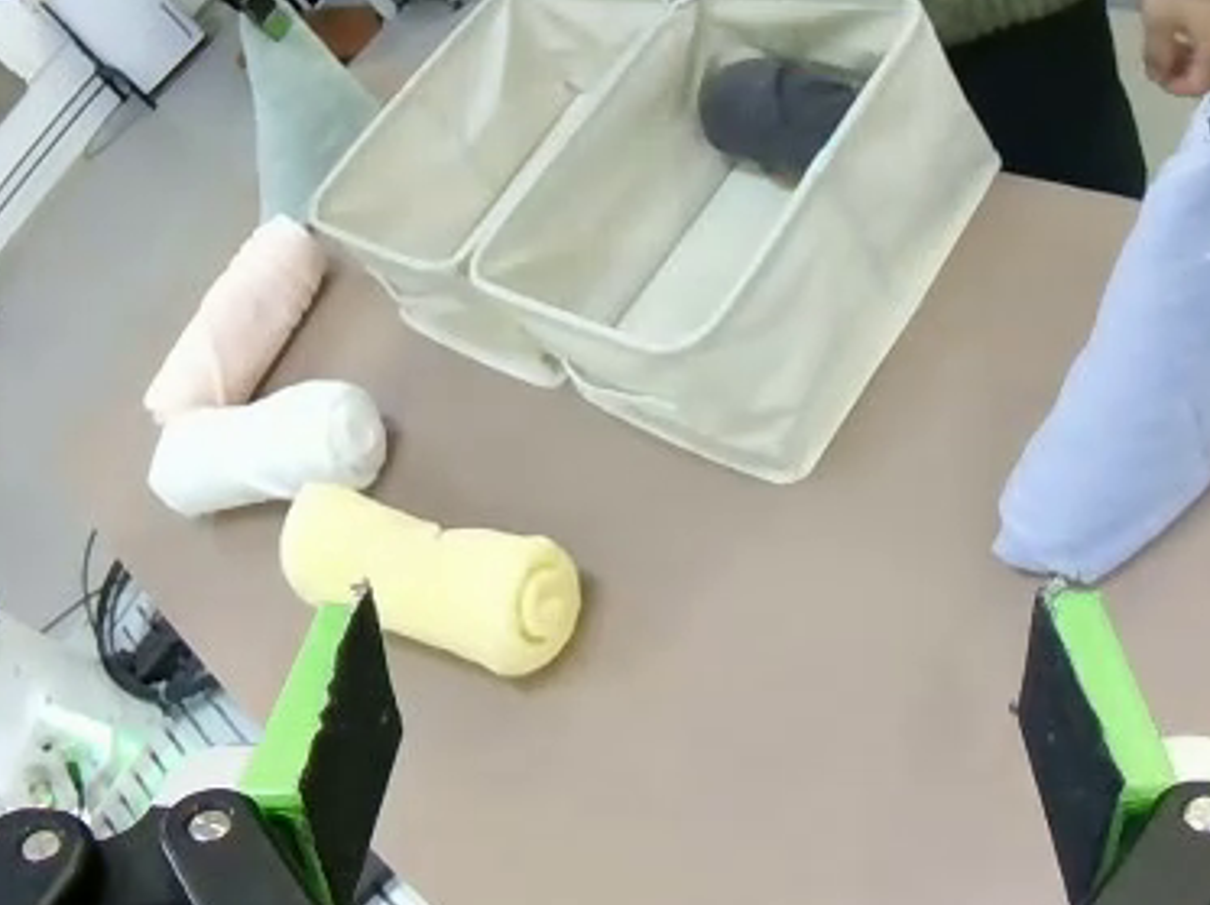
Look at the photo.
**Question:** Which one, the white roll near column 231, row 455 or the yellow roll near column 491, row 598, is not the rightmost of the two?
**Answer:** the white roll

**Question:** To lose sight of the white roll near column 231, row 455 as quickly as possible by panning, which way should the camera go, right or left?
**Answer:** right

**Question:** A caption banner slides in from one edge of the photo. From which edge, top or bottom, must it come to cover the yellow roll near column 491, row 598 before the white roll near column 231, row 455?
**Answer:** bottom

